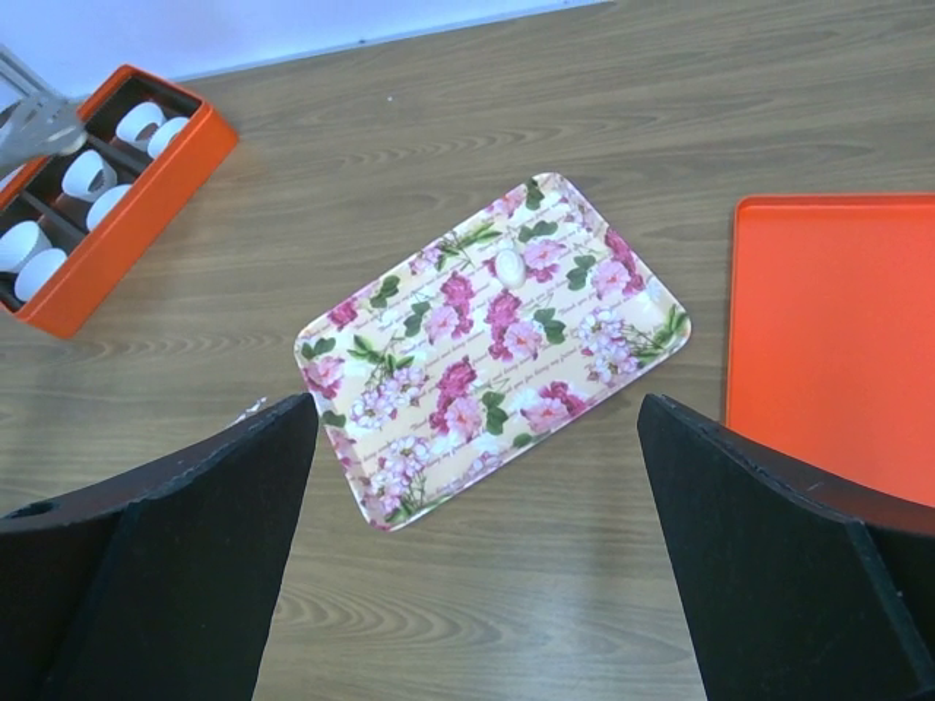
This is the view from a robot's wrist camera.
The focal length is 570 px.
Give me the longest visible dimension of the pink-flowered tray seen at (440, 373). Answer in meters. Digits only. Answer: 0.297
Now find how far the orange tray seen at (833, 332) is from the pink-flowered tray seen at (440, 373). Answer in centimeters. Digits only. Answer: 30.2
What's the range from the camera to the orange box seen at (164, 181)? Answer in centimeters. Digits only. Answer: 64.5
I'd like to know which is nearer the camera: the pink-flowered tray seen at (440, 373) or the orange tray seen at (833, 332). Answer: orange tray
